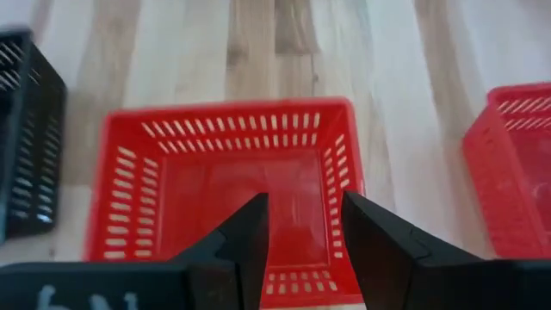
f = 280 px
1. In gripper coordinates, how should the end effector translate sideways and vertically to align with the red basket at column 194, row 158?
Left by 79 mm, down by 22 mm
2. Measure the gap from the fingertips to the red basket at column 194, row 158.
Roughly 139 mm
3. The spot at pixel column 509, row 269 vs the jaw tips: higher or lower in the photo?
Lower
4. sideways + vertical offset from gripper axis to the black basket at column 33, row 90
Left by 188 mm, up by 31 mm
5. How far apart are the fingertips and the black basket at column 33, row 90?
Roughly 219 mm
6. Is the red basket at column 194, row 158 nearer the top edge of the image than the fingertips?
Yes
